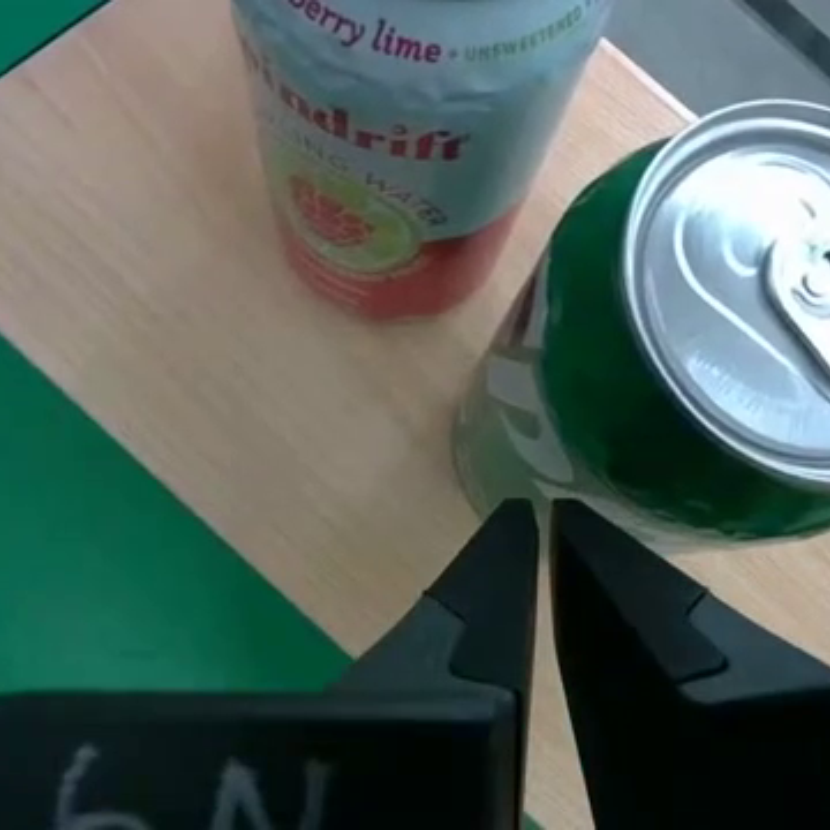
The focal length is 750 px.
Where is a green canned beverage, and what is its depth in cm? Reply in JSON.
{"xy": [766, 303], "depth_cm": 10.3}
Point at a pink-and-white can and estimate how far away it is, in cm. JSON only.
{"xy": [423, 139], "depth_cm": 12.3}
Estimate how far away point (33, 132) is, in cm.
21.0
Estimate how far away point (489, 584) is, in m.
0.076
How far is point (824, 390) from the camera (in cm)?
10.2
